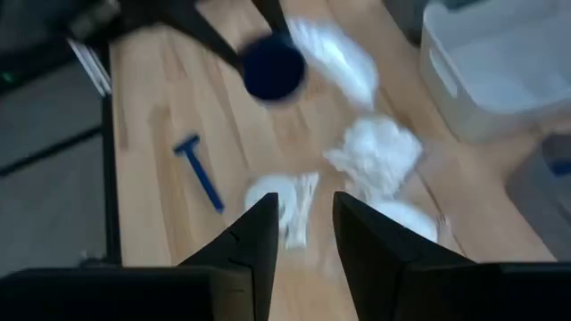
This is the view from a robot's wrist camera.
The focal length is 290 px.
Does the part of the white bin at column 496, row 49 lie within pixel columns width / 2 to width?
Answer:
yes
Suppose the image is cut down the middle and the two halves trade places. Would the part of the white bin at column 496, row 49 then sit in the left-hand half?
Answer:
yes
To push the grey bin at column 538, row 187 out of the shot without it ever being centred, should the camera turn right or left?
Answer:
left
